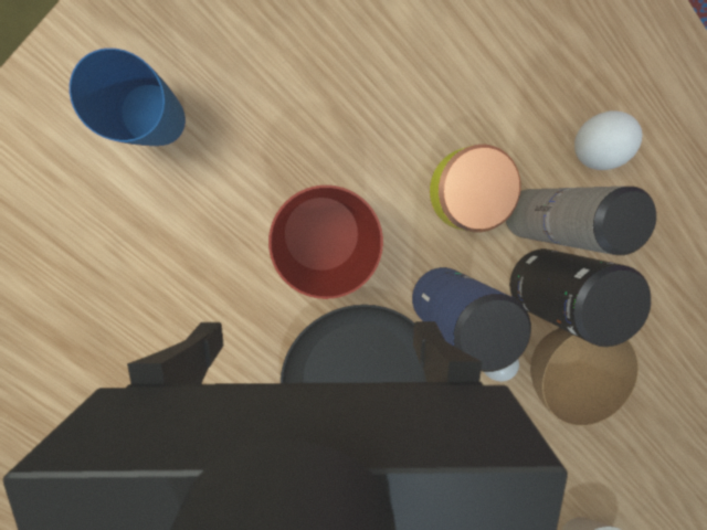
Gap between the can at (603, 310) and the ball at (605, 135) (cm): 8.9 centimeters
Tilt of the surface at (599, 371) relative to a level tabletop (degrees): 57°
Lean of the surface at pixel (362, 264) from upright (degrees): 5°
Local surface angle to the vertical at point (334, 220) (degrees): 90°
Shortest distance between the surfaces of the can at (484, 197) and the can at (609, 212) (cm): 0.5 centimeters
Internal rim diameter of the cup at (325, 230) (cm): 9.1 centimeters
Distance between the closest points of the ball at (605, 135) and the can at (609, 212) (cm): 4.3 centimeters
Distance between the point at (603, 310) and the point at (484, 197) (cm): 14.3 centimeters
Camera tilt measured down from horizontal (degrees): 77°
